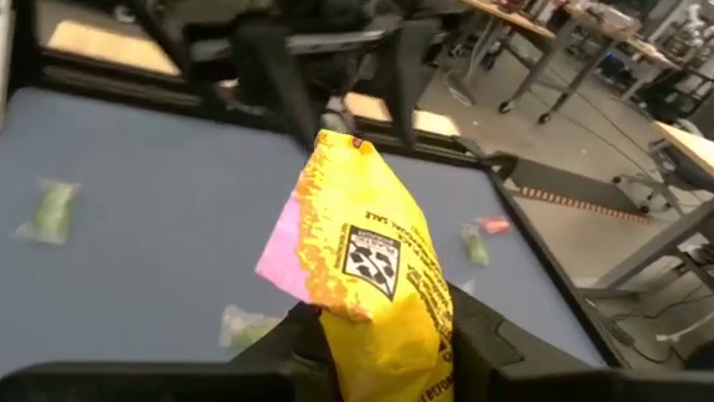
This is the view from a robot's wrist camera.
- point <44, 343> observed depth (cm): 29.1
- distance point <365, 39> to point <13, 232> (cm): 34.0
- point <529, 202>/point <83, 391> closer to camera: point <83, 391>
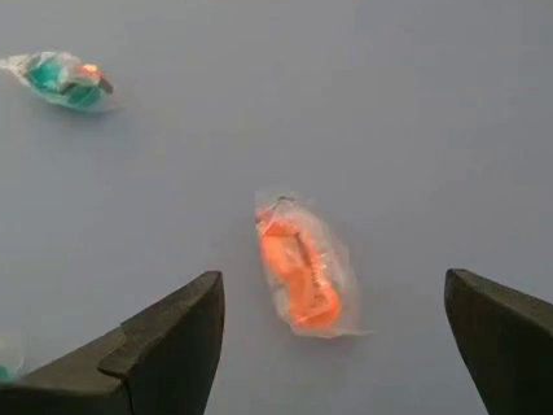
- point <96, 280> observed depth (cm): 17.7
- distance point <229, 113> to point <277, 13> (cm): 9.7
- point <229, 113>/point <174, 236> closer to camera: point <174, 236>
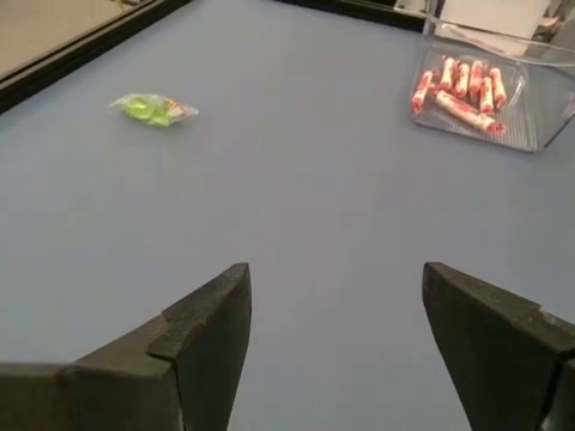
- point <225, 255> observed depth (cm): 26.0
- distance point <49, 254> to point <225, 255> (cm): 11.2
- point <255, 64>/point <49, 254> closer to camera: point <49, 254>
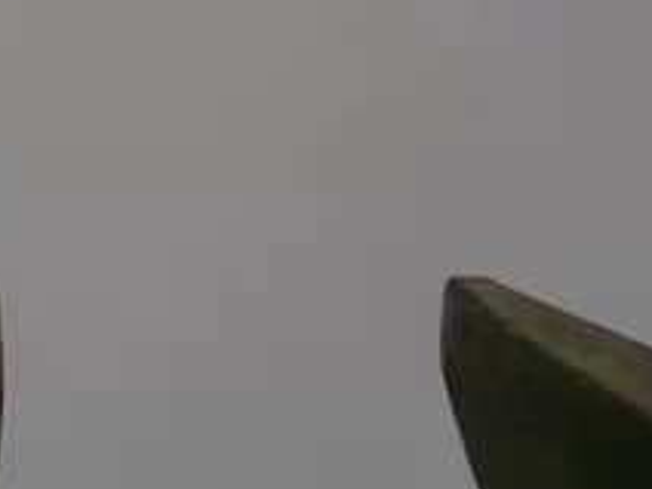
- point <312, 143> observed depth (cm): 27.2
- distance point <579, 355> to point <179, 90> (cm): 19.9
- point <573, 293>/point <622, 401> closer to camera: point <622, 401>
